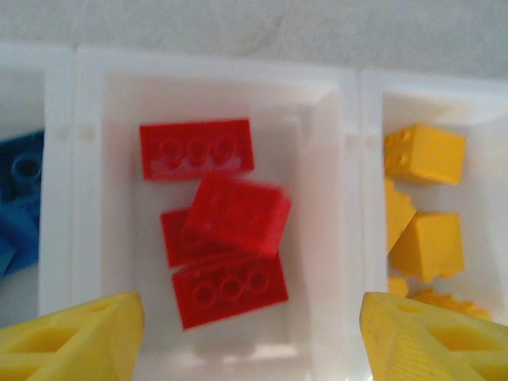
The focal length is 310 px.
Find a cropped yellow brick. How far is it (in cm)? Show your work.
Location: (427, 253)
Opposite edges: (427, 213), (427, 281)
Apparent size = 281 - 213 = 68 px
Actual size ≈ 4.3 cm
Distance from the camera = focal length × actual size / apparent size = 310 × 4.3 / 68 = 19.6 cm
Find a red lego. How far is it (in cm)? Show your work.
Location: (182, 151)
Opposite edges: (141, 153), (251, 147)
Apparent size = √((251 - 141)² + (153 - 147)²) = 110 px
Actual size ≈ 6.3 cm
Distance from the camera = focal length × actual size / apparent size = 310 × 6.3 / 110 = 17.8 cm
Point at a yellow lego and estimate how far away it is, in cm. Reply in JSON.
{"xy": [424, 155], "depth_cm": 19.8}
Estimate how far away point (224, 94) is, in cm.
14.4
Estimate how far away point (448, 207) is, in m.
0.228
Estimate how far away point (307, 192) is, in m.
0.175
